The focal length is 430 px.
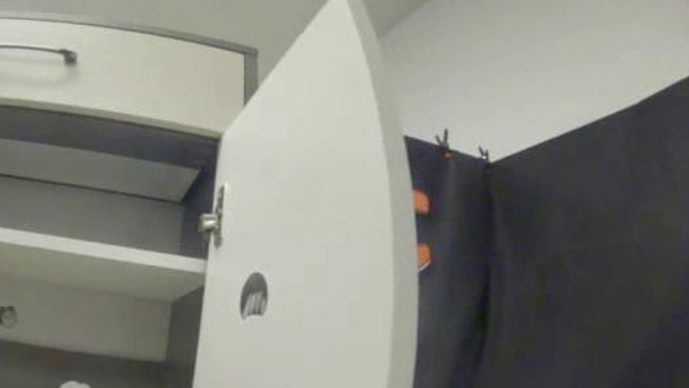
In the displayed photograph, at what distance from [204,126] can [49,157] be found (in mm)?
223

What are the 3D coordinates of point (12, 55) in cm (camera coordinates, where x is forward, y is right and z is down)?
(32.6, -32.2, -18.9)

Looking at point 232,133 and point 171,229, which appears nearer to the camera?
point 232,133

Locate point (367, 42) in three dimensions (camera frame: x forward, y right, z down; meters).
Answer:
(0.212, 0.019, -0.088)

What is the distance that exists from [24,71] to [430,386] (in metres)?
0.917

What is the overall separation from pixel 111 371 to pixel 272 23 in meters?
1.874

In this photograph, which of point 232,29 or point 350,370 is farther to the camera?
point 232,29

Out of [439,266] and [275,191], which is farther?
[439,266]

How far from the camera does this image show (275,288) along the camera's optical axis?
0.233 meters

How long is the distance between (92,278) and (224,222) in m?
0.202

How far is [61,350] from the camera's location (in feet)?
1.427

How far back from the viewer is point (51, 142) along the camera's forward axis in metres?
0.379

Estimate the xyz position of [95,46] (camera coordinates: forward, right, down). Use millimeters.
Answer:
(386, -251, -199)

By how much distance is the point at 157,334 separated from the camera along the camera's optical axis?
0.522 m

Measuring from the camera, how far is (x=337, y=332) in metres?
0.171

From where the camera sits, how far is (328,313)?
18.1 centimetres

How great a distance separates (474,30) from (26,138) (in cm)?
158.3

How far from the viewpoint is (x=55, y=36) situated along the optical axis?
365mm

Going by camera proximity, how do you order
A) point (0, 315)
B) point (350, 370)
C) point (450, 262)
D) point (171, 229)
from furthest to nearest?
point (450, 262) → point (171, 229) → point (0, 315) → point (350, 370)

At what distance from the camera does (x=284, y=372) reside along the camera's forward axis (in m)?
0.196

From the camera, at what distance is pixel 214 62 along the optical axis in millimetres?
462

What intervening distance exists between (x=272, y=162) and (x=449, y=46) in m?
1.551

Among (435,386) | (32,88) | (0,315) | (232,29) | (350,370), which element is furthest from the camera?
(232,29)
